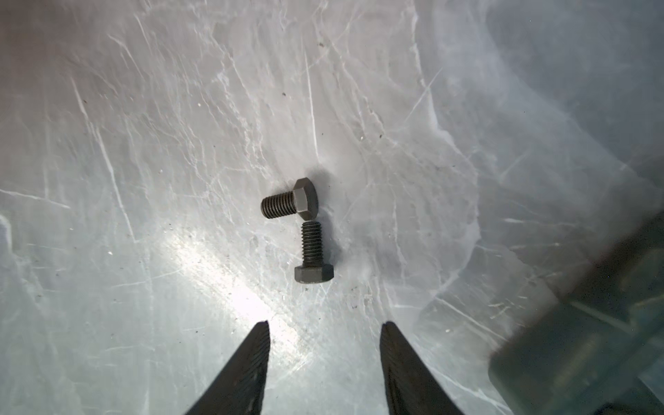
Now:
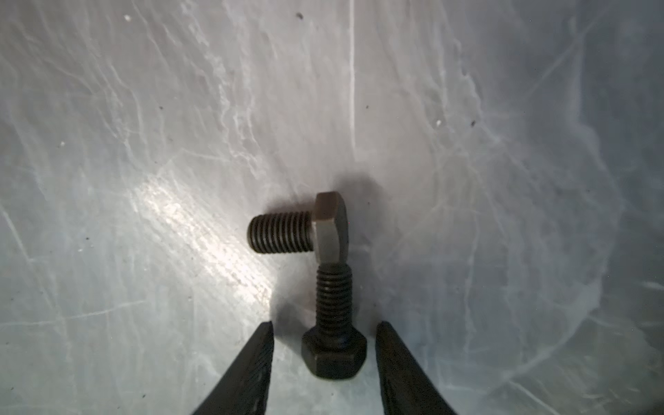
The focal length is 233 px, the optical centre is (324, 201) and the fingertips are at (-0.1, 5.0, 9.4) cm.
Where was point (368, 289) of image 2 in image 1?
[334, 240]
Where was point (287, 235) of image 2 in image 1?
[282, 205]
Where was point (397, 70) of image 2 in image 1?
[336, 113]
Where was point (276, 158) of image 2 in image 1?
[276, 166]
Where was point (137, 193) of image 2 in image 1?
[199, 194]
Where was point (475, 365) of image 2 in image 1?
[410, 287]
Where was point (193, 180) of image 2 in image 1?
[230, 183]
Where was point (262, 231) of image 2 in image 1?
[268, 204]
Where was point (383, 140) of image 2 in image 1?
[333, 150]
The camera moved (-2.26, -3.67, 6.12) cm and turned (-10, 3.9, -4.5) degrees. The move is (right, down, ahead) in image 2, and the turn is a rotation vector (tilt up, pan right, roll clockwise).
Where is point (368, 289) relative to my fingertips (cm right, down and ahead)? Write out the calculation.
In image 1: (334, 240)
Lens distortion: small
Corrected for the turn = (334, 240) rotated by (10, -3.9, 4.5) degrees = (317, 199)
Disparity in y = 199 - 289 = -90 px
Pixels from centre = 199 - 201 = -2 px
Depth = (focal length × move down - pixels from centre × move ahead) / disparity = (233 × (-3.67) - (-2) × 6.12) / (-90) = (-855.11 - (-12.24)) / (-90) = -842.87 / (-90) = 9.4 cm
Right of the camera ≈ 1.7 cm
Down from the camera ≈ 3.3 cm
From the fingertips = (right, down, depth) - fingertips = (1.7, 3.3, 9.4) - (-0.1, 5.0, 9.4) = (1.8, -1.7, 0.0) cm
Between the fingers? maybe
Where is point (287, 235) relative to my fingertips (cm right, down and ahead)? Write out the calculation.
In image 1: (282, 205)
Lens distortion: small
Corrected for the turn = (282, 205) rotated by (10, -3.9, 4.5) degrees = (266, 160)
Disparity in y = 160 - 235 = -75 px
Pixels from centre = 160 - 201 = -41 px
Depth = (focal length × move down - pixels from centre × move ahead) / disparity = (233 × (-3.67) - (-41) × 6.12) / (-75) = (-855.11 - (-250.92)) / (-75) = -604.19 / (-75) = 8.1 cm
Right of the camera = (x - centre x) × depth / focal length = (287 - 324) × 8.1 / 233 = -1.3 cm
Down from the camera = (y - centre y) × depth / focal length = (235 - 201) × 8.1 / 233 = 1.2 cm
From the fingertips = (right, down, depth) - fingertips = (-1.3, 1.2, 8.1) - (-0.1, 5.0, 9.4) = (-1.2, -3.8, -1.3) cm
Between the fingers? no
